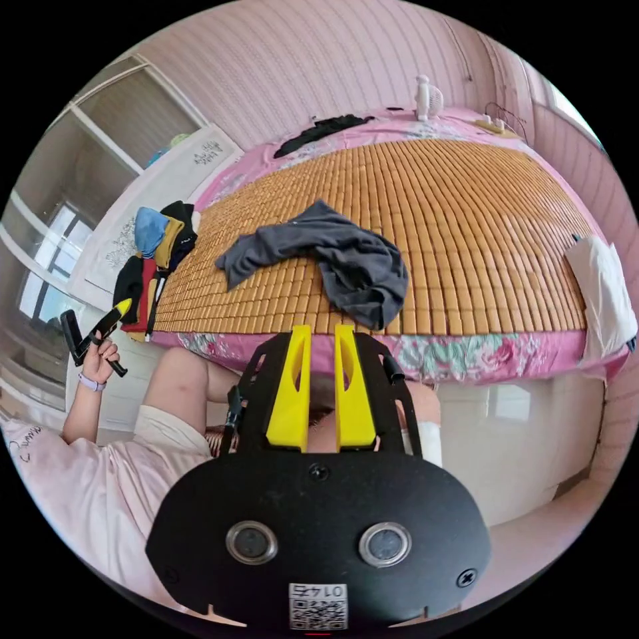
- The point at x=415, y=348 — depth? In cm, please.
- 27.8 centimetres.
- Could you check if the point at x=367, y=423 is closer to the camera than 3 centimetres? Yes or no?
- No.
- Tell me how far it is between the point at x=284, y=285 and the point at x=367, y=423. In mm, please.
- 389 millimetres.
